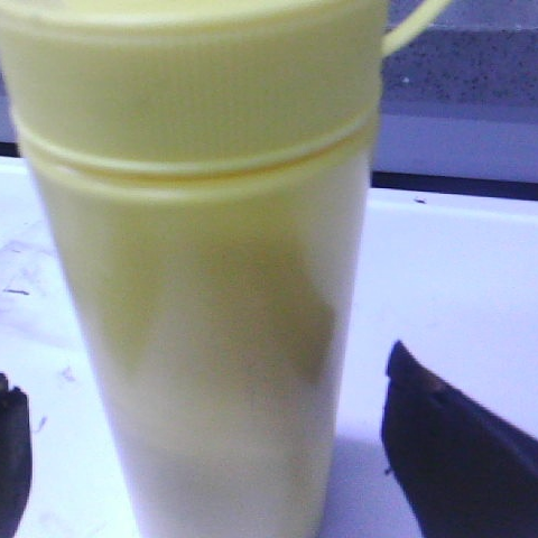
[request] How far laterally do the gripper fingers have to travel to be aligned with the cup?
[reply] Left by 0.2 cm.
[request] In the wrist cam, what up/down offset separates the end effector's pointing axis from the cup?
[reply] Up by 5.9 cm.
